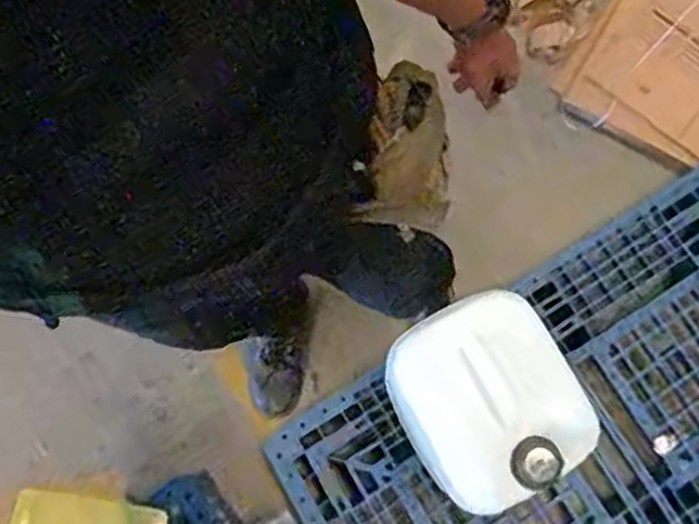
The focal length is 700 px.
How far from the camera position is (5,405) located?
150.7 cm

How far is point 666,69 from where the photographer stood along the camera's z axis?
151.6cm

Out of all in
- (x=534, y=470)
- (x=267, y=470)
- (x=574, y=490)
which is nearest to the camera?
(x=534, y=470)

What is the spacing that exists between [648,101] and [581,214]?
0.931 ft

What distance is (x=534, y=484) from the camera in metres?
0.890

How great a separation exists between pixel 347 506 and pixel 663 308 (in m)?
0.703

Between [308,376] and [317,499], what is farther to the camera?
[308,376]

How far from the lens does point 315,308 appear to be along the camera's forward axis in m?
1.472

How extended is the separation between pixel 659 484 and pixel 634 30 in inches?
38.11

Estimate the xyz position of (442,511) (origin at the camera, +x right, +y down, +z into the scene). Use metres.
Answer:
(0.169, 0.445, 1.282)

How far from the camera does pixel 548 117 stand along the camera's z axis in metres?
1.565

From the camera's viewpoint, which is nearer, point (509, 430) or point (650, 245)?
point (509, 430)

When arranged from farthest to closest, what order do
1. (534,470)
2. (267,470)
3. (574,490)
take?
(267,470)
(574,490)
(534,470)

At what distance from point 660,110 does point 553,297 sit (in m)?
0.516

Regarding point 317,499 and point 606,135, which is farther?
point 606,135

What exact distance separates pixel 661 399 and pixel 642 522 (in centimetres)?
22.0

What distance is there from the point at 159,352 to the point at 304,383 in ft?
0.991

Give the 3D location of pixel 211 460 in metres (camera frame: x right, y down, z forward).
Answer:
(-0.264, 0.382, 1.414)

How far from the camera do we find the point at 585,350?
131.6 cm

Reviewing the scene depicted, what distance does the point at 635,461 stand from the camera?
4.169ft

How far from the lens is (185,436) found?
1.431 meters

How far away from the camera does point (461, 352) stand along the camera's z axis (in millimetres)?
952

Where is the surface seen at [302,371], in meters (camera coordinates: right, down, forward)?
(-0.092, 0.219, 1.451)
